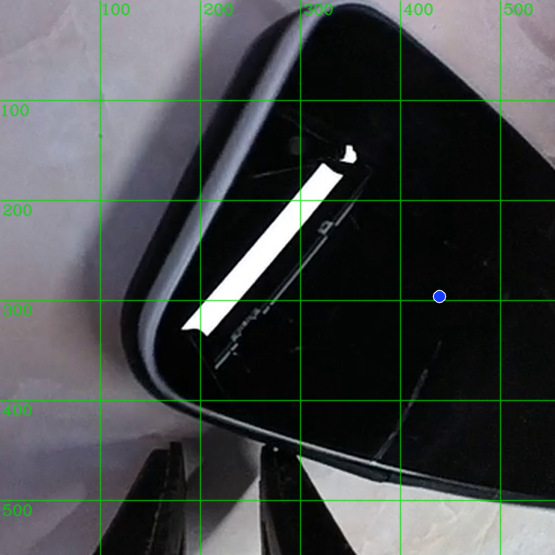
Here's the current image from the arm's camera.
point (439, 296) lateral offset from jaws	right: 4.5cm
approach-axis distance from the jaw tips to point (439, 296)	2.1cm
